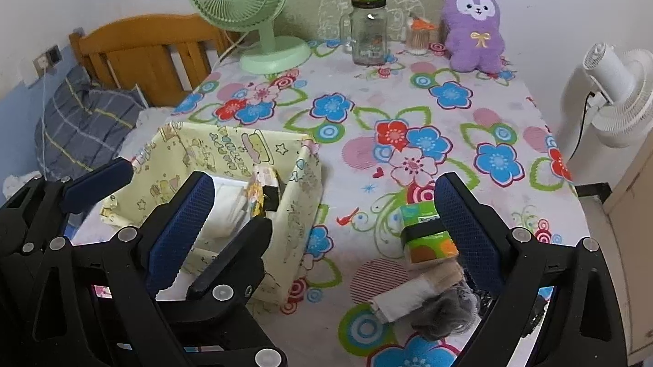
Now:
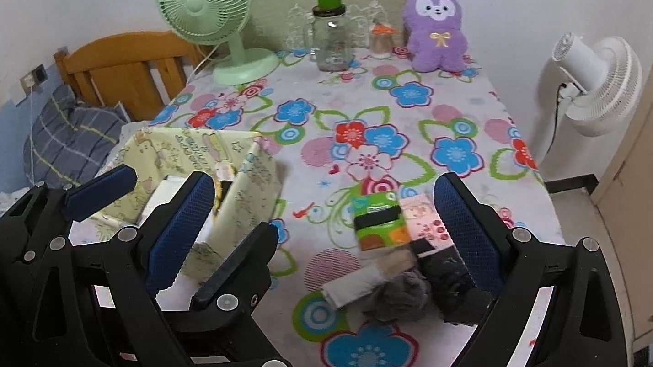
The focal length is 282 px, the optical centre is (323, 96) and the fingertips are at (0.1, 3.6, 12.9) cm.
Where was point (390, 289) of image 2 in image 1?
[448, 305]
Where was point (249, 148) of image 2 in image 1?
[297, 153]
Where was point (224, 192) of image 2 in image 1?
[269, 200]
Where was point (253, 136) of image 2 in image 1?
[301, 139]
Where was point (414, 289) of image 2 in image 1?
[467, 305]
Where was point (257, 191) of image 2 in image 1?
[306, 200]
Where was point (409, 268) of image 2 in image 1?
[458, 282]
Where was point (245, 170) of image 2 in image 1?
[296, 179]
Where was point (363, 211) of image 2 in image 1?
[414, 221]
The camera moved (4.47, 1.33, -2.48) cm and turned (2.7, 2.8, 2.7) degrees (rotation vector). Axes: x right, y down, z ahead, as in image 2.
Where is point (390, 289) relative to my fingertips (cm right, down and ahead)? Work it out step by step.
Match in image 1: (448, 305)
Lens distortion: too large to triangulate
Depth: about 18.1 cm
Right of the camera: about 5.4 cm
Down from the camera: about 15.3 cm
Offset = (right, down, depth) - fingertips = (5.4, 15.3, 18.1) - (0.1, 3.6, 12.9) = (5.3, 11.7, 5.2) cm
If I closed now, would that point be between the fingertips? no
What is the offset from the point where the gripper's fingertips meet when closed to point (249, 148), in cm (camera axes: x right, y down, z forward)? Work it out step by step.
Match in image 1: (297, 153)
Lens distortion: small
Corrected for the turn = (297, 153) rotated by (-2.7, -2.8, -2.7) degrees = (286, 169)
Disparity in x = 286 - 249 = 37 px
Pixels from centre = 286 - 323 = -37 px
Depth = (focal length * move right - pixels from centre * move ahead) / disparity = (282 * 4.47 - (-37) * (-2.48)) / 37 = (1260.54 - 91.76) / 37 = 1168.78 / 37 = 31.6 cm
Right of the camera: about -8.5 cm
Down from the camera: about 6.1 cm
Offset = (right, down, depth) - fingertips = (-8.5, 6.1, 31.6) - (0.1, 3.6, 12.9) = (-8.6, 2.5, 18.7) cm
If I closed now, would that point be between the fingertips? no
